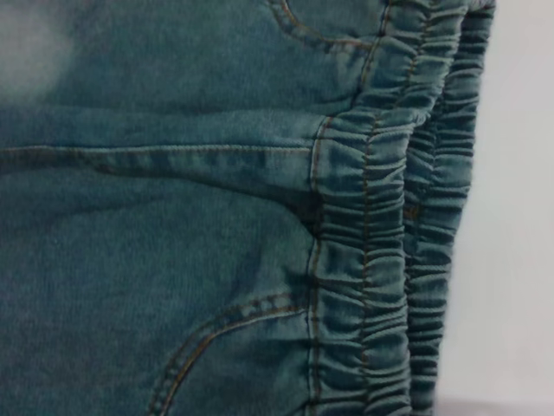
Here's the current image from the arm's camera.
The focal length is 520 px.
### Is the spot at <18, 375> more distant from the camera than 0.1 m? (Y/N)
Y

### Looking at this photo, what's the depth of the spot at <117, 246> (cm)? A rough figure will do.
approx. 27 cm

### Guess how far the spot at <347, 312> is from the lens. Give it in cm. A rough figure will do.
approx. 23 cm

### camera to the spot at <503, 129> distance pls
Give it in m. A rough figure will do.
approx. 0.26 m

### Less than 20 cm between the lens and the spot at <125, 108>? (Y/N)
N

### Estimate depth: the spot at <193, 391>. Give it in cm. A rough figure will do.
approx. 24 cm

